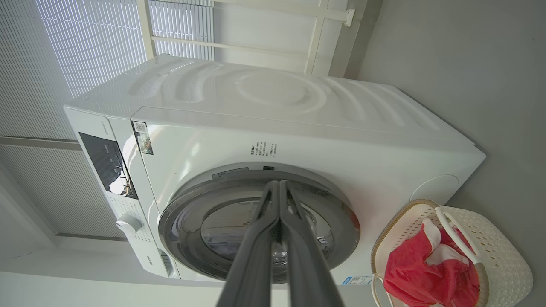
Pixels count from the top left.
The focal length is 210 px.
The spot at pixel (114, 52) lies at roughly 1143 mm from the camera.
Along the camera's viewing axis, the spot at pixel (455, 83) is 516 mm out.
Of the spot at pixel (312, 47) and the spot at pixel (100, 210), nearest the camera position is the spot at pixel (312, 47).
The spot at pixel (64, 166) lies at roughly 1524 mm from the camera.
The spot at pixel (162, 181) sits 444 mm from the camera.
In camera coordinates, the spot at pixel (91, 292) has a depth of 1617 mm.
